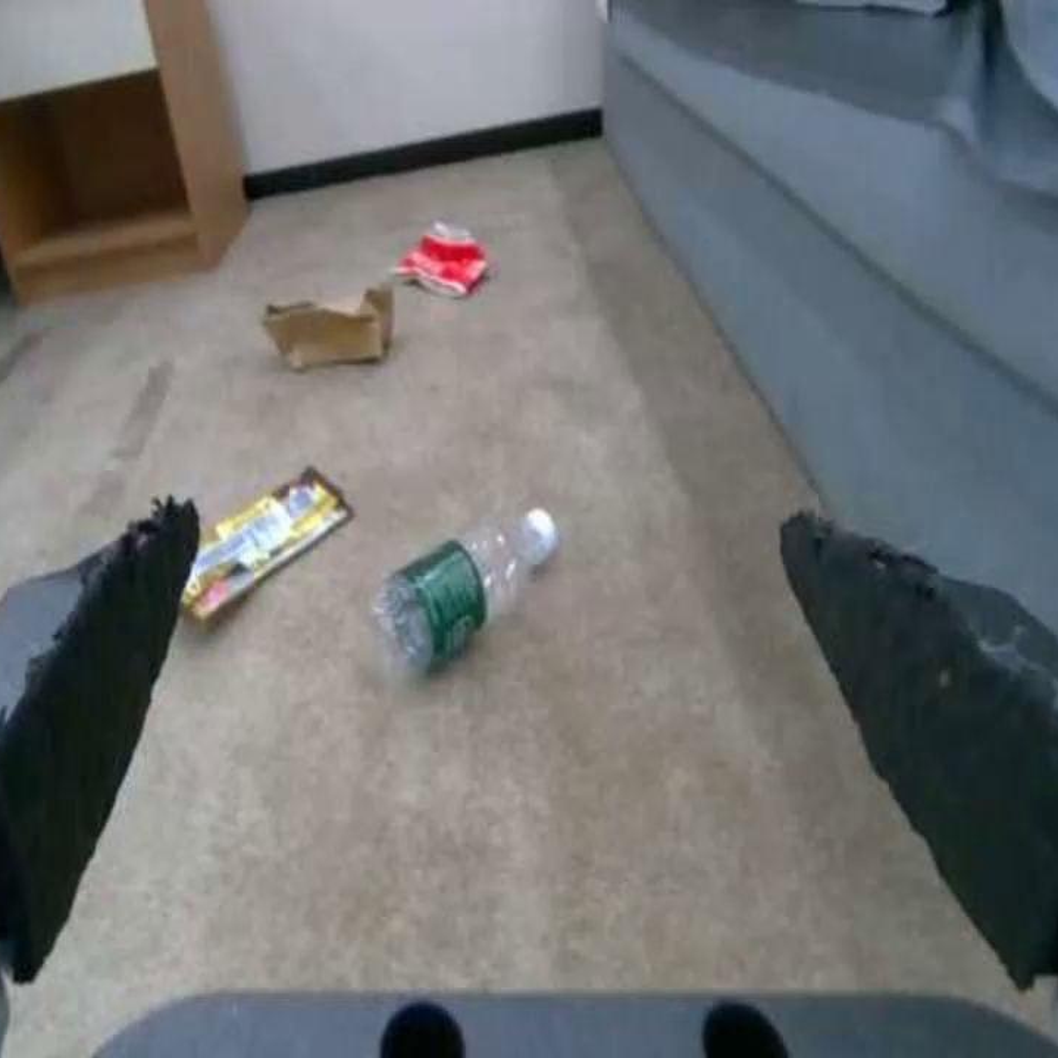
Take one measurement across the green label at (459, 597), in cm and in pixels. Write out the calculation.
Real size ~ 5.0 cm
Edges: (423, 610), (483, 589)
Size in pixels = sqrt((483 - 423)**2 + (610 - 589)**2) = 64 px
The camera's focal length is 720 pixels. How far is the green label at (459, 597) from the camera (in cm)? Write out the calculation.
Depth = focal length * real size / size in pixels = 720 * 5.0 / 64 = 56.2 cm
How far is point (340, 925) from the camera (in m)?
0.433
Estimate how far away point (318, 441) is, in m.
0.854
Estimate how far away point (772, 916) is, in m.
0.397
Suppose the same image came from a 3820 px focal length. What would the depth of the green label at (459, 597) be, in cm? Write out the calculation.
Depth = focal length * real size / size in pixels = 3820 * 5.0 / 64 = 298.4 cm
